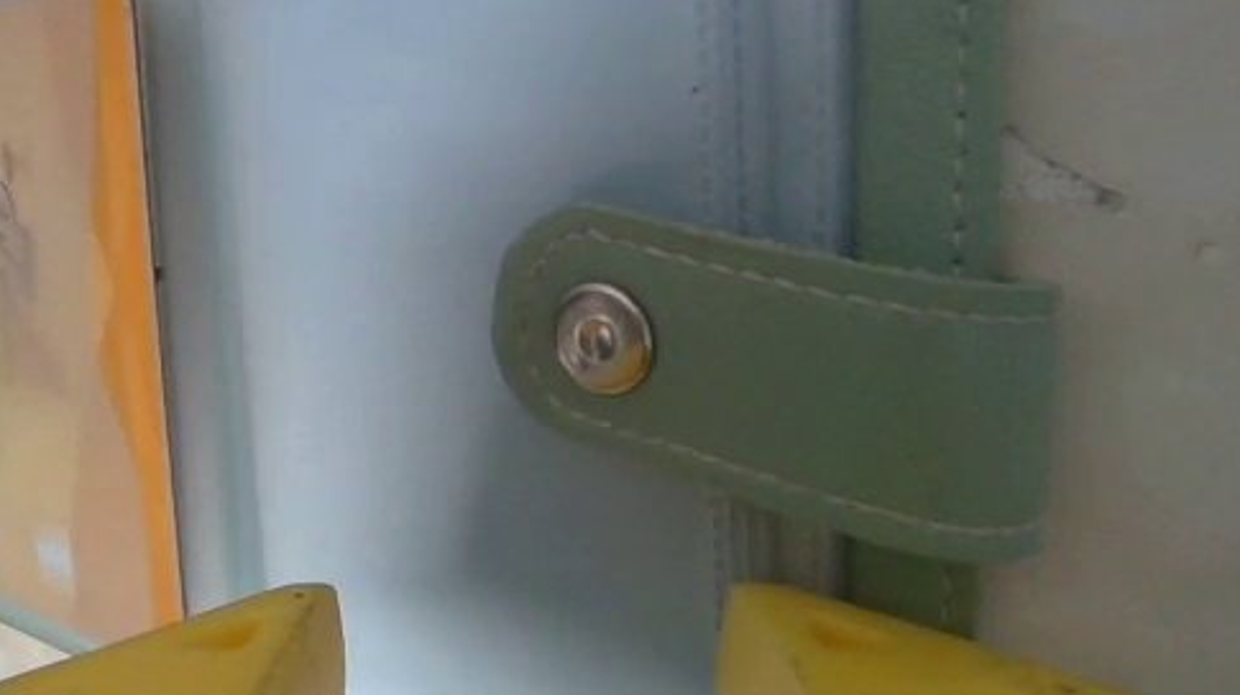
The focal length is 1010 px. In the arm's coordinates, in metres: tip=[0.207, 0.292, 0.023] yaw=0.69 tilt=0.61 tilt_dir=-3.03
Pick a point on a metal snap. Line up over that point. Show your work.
Metal snap: at (604, 341)
Where the gripper would land: (568, 605)
Error right in the picture ~ 0.007 m
Error up in the picture ~ 0.028 m
Picture right, in the arm's axes = (cos(yaw), sin(yaw)) = (cos(0.69), sin(0.69)) = (0.771, 0.637)
Picture up, in the arm's axes = (-sin(yaw), cos(yaw)) = (-0.637, 0.771)
Move = error right * picture right + error up * picture up = 0.007 * (0.771, 0.637) + 0.028 * (-0.637, 0.771) = (-0.012, 0.026) m
New position = tip + move = (0.207, 0.292) + (-0.012, 0.026) = (0.195, 0.318) m
Distance to move = sqrt((-0.012)**2 + 0.026**2) = 0.029 m
Lined up to begin with (within 0.02 m)? 0.029 >= 0.02, so no
